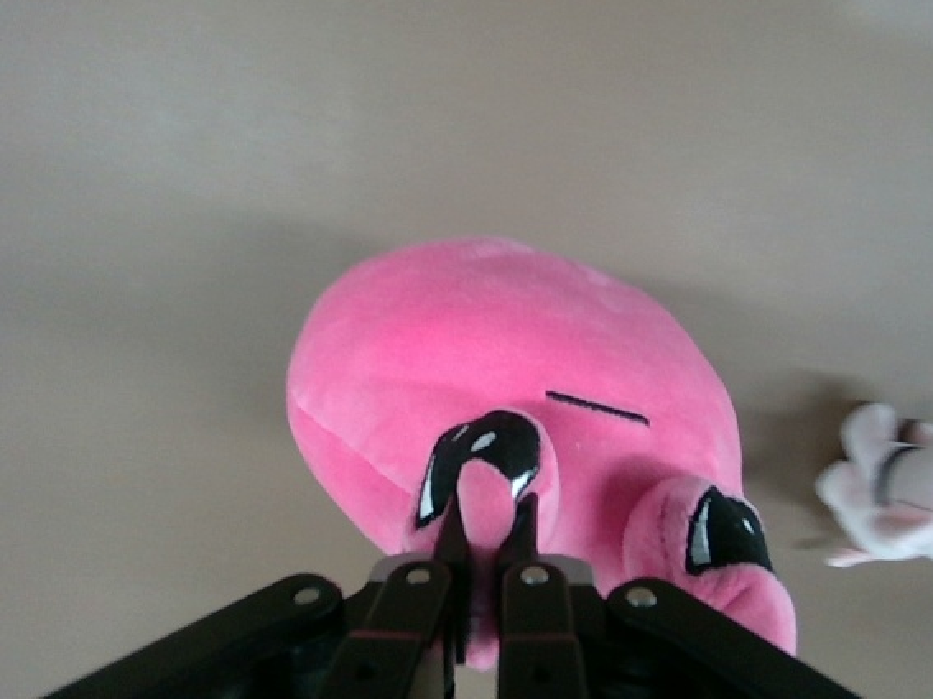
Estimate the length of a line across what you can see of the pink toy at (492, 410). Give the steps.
Physical span ~ 15.8 cm
Edge pixels: (292, 364), (740, 467)
Apparent span = sqrt((740 - 292)**2 + (467 - 364)**2) = 460 px
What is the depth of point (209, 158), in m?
0.47
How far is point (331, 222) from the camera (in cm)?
48.0
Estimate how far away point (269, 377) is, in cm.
49.5
